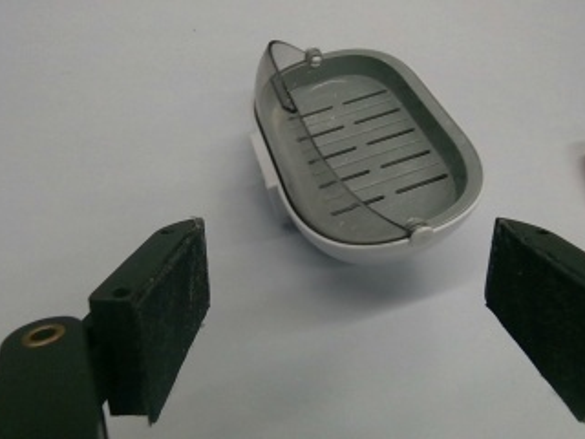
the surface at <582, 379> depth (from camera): 0.069 m.
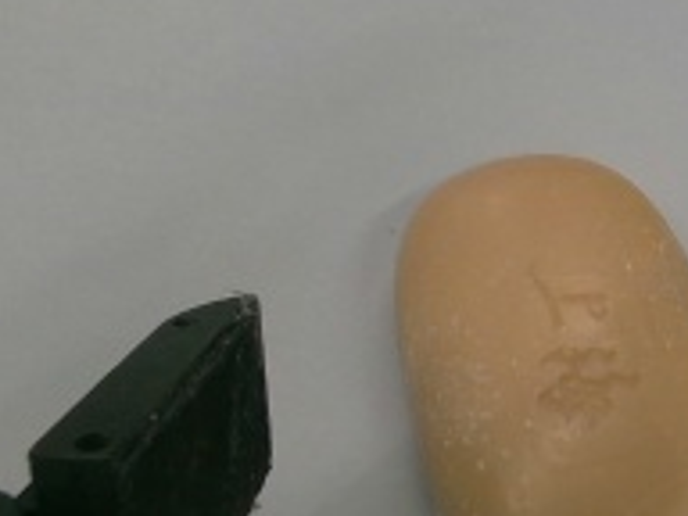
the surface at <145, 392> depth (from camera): 0.078 m.
